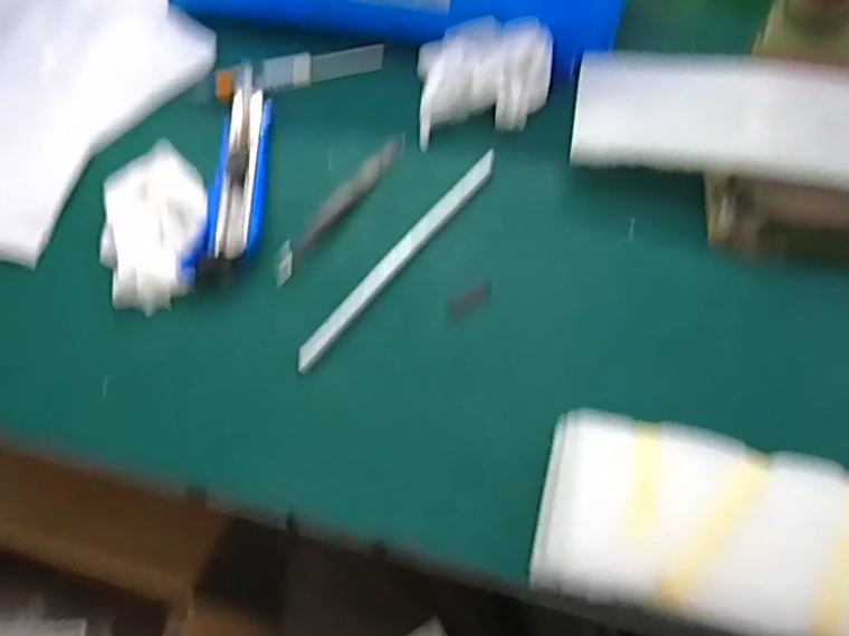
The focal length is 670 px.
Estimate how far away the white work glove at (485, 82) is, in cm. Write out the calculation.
Edge pixels: (418, 75), (551, 75)
Real size parallel to the image plane ~ 9.3 cm
Apparent size = 551 - 418 = 133 px
Depth = focal length * real size / apparent size = 670 * 9.3 / 133 = 46.8 cm
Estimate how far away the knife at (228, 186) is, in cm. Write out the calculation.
Edge pixels: (249, 63), (211, 273)
Real size parallel to the image plane ~ 14.2 cm
Apparent size = sqrt((249 - 211)**2 + (273 - 63)**2) = 213 px
Depth = focal length * real size / apparent size = 670 * 14.2 / 213 = 44.7 cm
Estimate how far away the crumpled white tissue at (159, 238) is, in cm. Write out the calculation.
Edge pixels: (159, 140), (149, 315)
Real size parallel to the image plane ~ 11.1 cm
Apparent size = sqrt((159 - 149)**2 + (315 - 140)**2) = 175 px
Depth = focal length * real size / apparent size = 670 * 11.1 / 175 = 42.5 cm
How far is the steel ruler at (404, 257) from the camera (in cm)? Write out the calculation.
Edge pixels: (493, 157), (297, 365)
Real size parallel to the image plane ~ 18.0 cm
Apparent size = sqrt((493 - 297)**2 + (365 - 157)**2) = 286 px
Depth = focal length * real size / apparent size = 670 * 18.0 / 286 = 42.2 cm
